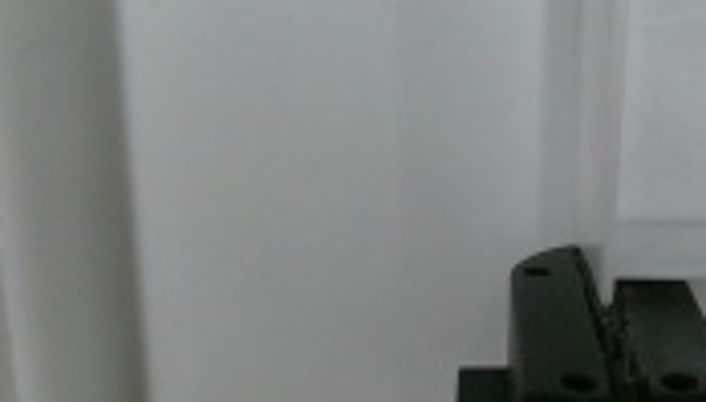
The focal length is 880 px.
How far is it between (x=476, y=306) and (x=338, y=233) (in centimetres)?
2.9

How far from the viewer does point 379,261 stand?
167 mm

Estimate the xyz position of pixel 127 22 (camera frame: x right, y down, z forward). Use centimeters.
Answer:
(-3.9, -3.2, 17.1)

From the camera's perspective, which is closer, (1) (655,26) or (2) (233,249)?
(1) (655,26)

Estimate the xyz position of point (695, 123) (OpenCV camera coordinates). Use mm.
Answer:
(60, -14, 149)

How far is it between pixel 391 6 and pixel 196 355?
0.08 metres

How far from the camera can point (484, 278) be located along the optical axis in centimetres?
16.3

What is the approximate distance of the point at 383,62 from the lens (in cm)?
15.9

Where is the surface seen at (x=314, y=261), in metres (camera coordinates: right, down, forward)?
(-0.007, 0.012, 0.170)

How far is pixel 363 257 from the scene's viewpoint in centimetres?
16.8

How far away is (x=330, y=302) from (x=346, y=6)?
54 millimetres

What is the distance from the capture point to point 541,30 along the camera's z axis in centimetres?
14.9

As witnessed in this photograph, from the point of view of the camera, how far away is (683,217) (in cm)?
15.3

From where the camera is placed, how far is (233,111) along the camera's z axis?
0.17m

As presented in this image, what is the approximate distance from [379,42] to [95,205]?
6.3 cm

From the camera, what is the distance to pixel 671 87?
0.486 ft

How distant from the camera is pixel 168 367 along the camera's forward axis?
0.18 metres

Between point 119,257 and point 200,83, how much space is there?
37 mm

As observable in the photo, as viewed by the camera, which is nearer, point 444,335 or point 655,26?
point 655,26
